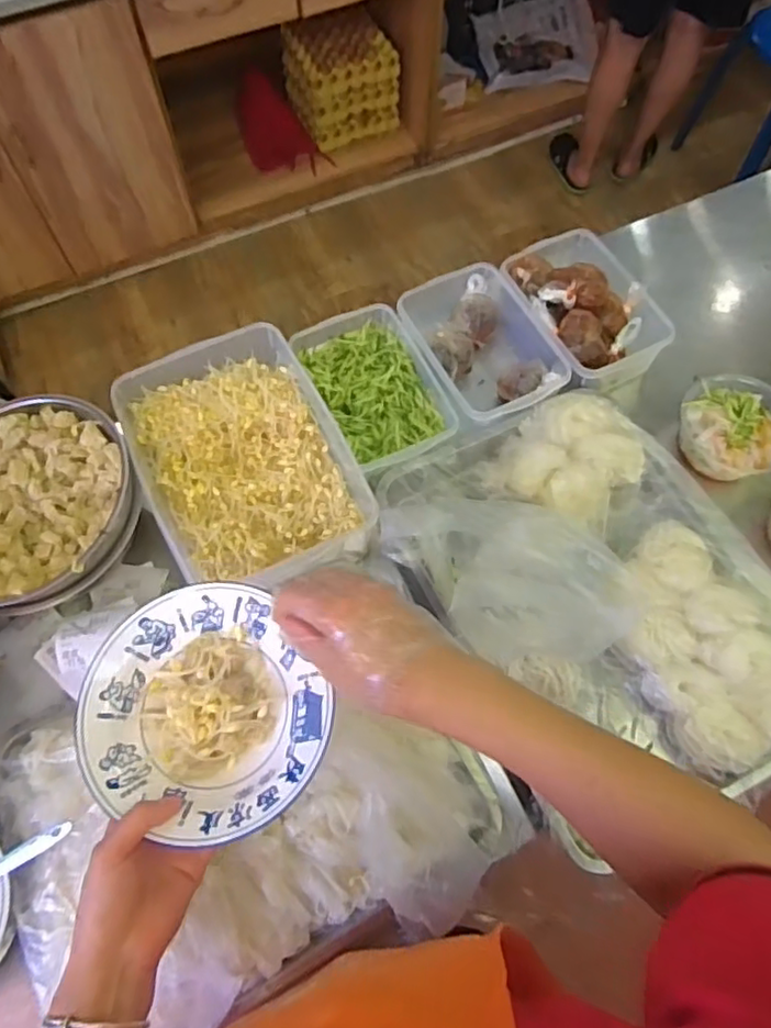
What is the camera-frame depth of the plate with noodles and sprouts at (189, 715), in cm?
55.3
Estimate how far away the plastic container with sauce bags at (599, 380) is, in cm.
94.0
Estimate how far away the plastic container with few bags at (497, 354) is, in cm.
92.7
